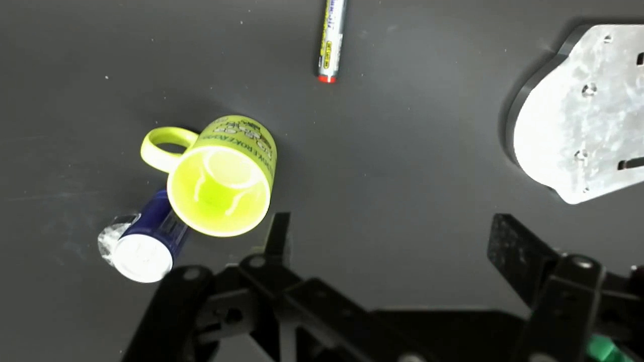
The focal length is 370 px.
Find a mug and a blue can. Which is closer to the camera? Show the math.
Mug: pixel (222, 171), depth ≈ 36.5 cm
Blue can: pixel (148, 245), depth ≈ 32.4 cm
Compare the depths: 32.4 < 36.5
Answer: blue can
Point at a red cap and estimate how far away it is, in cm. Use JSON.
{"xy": [327, 79], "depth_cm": 35.2}
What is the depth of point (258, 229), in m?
0.446
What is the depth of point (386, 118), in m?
0.392
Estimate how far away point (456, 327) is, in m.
0.089
